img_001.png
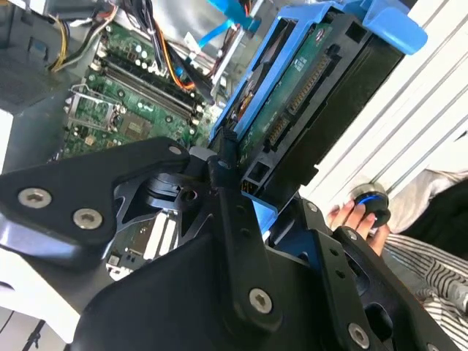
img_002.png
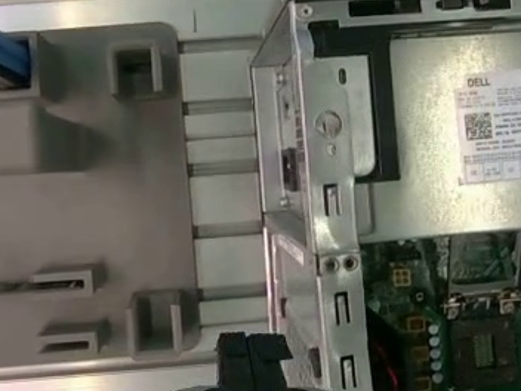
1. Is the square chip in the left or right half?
Right
